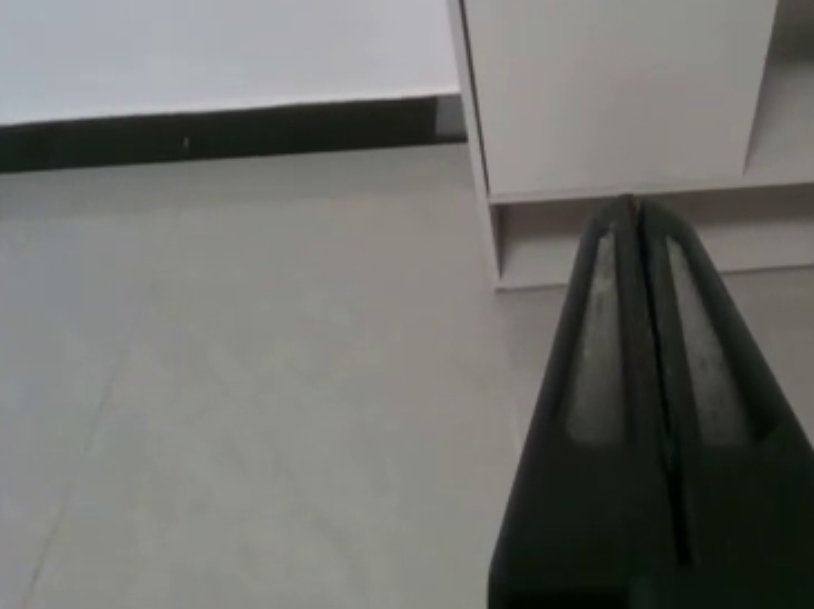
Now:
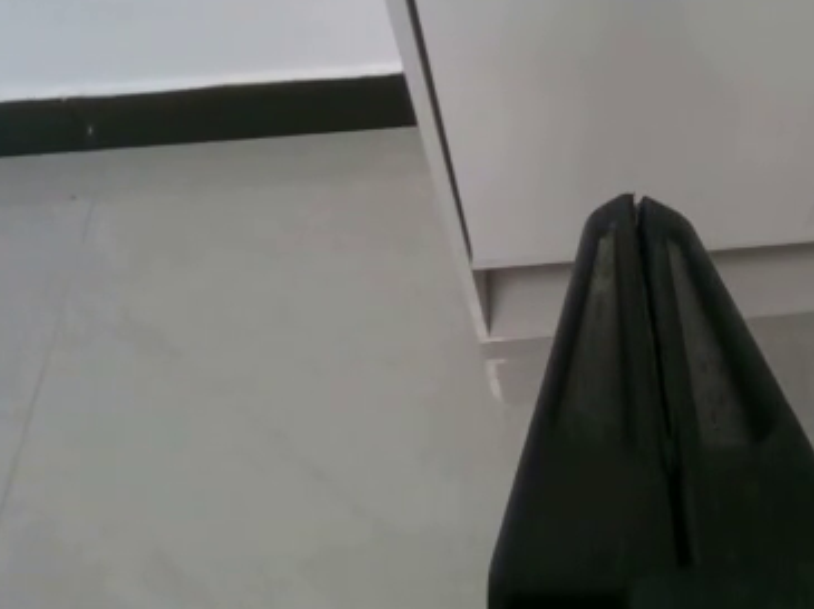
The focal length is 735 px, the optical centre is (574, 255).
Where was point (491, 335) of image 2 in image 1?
[503, 280]
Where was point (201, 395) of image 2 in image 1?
[268, 330]
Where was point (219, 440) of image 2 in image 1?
[282, 361]
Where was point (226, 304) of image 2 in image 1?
[289, 266]
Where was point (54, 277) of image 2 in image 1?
[152, 249]
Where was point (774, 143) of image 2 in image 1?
[707, 90]
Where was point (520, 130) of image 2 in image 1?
[525, 73]
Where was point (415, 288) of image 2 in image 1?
[442, 254]
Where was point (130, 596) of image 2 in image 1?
[209, 469]
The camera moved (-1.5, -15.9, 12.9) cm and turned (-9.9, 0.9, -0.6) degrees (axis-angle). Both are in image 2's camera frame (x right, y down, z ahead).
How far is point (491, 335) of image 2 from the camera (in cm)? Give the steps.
Same point in image 1: (503, 280)
Lens distortion: small
Corrected for the turn = (503, 280) rotated by (9.9, -0.9, 0.6) degrees = (491, 151)
Shift in y = 151 − 335 = -184 px
Pixels from centre = 151 − 255 = -104 px
Depth = (focal length × move down − pixels from centre × move ahead) ÷ shift = (735 × (-15.9) − (-104) × 12.9) ÷ (-184) = (-11686.5 − (-1341.6)) ÷ (-184) = -10344.9 ÷ (-184) = 56.2 cm
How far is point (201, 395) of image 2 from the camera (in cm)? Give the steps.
Same point in image 1: (268, 330)
Lens distortion: small
Corrected for the turn = (268, 330) rotated by (9.9, -0.9, 0.6) degrees = (255, 199)
Shift in y = 199 − 395 = -196 px
Pixels from centre = 199 − 255 = -56 px
Depth = (focal length × move down − pixels from centre × move ahead) ÷ shift = (735 × (-15.9) − (-56) × 12.9) ÷ (-196) = (-11686.5 − (-722.4)) ÷ (-196) = -10964.1 ÷ (-196) = 55.9 cm
